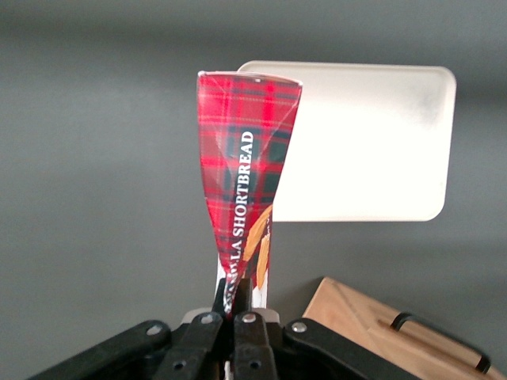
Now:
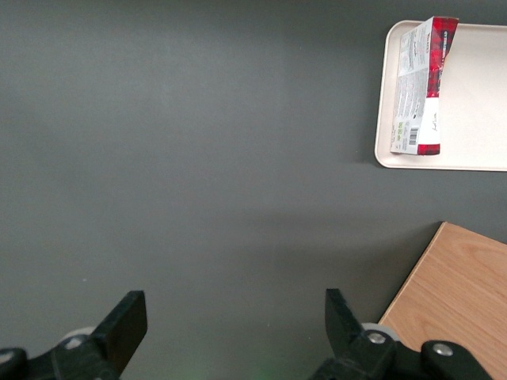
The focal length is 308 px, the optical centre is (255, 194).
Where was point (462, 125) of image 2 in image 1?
[333, 171]
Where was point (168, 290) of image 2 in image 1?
[15, 361]
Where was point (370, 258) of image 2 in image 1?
hidden
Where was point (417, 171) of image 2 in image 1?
[288, 223]
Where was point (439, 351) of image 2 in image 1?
on the gripper
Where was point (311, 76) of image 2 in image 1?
[155, 124]
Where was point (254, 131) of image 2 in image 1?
[97, 186]
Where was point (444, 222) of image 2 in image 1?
[325, 277]
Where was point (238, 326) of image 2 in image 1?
out of view
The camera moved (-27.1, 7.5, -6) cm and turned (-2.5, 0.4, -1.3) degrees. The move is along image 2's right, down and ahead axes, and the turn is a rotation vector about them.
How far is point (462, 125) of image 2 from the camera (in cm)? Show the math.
In image 1: (333, 171)
Lens distortion: small
With the camera's turn undone = (333, 171) rotated by (2.5, -0.4, 1.3) degrees = (332, 159)
Parallax in x = 332 − 462 = -130 px
Pixels from centre = 332 − 255 = 77 px
Depth = (focal length × move right − pixels from centre × move ahead) / parallax = (308 × (-27.1) − 77 × (-6)) / (-130) = (-8346.8 − (-462)) / (-130) = -7884.8 / (-130) = 60.7 cm
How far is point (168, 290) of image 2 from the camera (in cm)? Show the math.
In image 1: (15, 361)
Lens distortion: small
With the camera's turn undone = (15, 361) rotated by (2.5, -0.4, 1.3) degrees = (13, 339)
Parallax in x = 13 − 168 = -155 px
Pixels from centre = 13 − 255 = -242 px
Depth = (focal length × move right − pixels from centre × move ahead) / parallax = (308 × (-27.1) − (-242) × (-6)) / (-155) = (-8346.8 − 1452) / (-155) = -9798.8 / (-155) = 63.2 cm
